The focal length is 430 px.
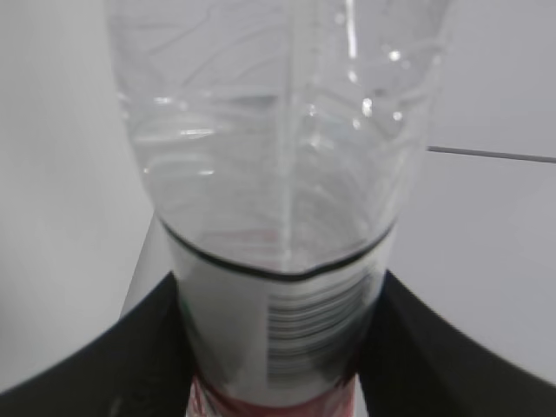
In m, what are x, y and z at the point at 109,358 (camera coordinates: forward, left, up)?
(0.072, 0.029, -0.028)

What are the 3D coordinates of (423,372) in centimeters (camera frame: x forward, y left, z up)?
(6.8, -2.3, -2.8)

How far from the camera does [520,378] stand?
0.065 m

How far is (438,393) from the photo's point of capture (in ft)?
0.203

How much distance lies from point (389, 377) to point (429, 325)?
0.043 ft

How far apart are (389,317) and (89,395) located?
56 mm

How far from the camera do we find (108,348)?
7.5 centimetres

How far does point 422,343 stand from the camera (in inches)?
2.99

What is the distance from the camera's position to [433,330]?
80 millimetres

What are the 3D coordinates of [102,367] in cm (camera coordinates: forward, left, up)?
(6.9, 2.9, -2.8)

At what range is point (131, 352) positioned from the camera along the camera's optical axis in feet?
0.243

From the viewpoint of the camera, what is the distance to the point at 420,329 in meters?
0.081

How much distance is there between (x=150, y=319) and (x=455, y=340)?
58mm

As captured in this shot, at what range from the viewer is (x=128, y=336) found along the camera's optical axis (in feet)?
0.258

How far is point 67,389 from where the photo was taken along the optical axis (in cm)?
6.3
